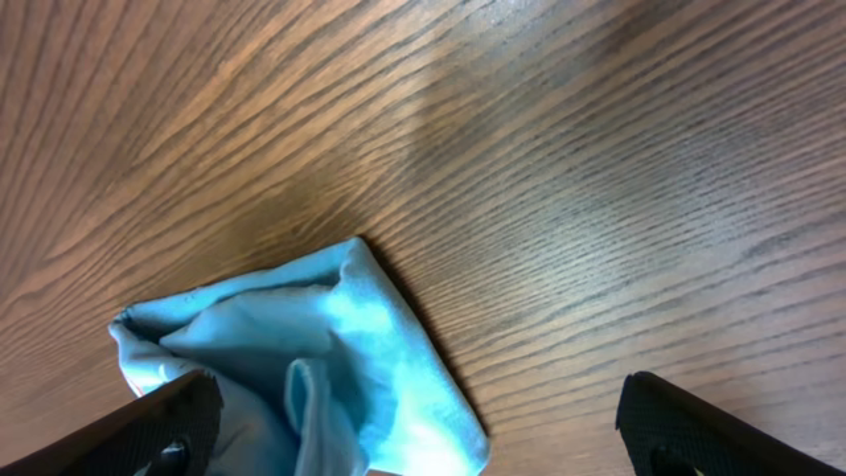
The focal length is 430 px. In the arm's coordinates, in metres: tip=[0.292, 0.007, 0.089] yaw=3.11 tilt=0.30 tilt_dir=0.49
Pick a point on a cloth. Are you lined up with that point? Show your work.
Cloth: pixel (345, 403)
Where the gripper would land: (482, 196)
Gap right in the picture ≈ -0.060 m
Gap up in the picture ≈ -0.121 m
Picture right, in the arm's axes = (cos(yaw), sin(yaw)) = (cos(3.11), sin(3.11)) = (-1.000, 0.032)
Picture up, in the arm's axes = (-sin(yaw), cos(yaw)) = (-0.032, -1.000)
Move = gap right × picture right + gap up × picture up = -0.060 × (-1.000, 0.032) + (-0.121) × (-0.032, -1.000) = (0.064, 0.119) m
New position = tip + move = (0.292, 0.007) + (0.064, 0.119) = (0.356, 0.126) m
Distance to move = √(0.064² + 0.119²) = 0.135 m
Lined up (within 0.02 m)? 0.135 ≥ 0.02, so no
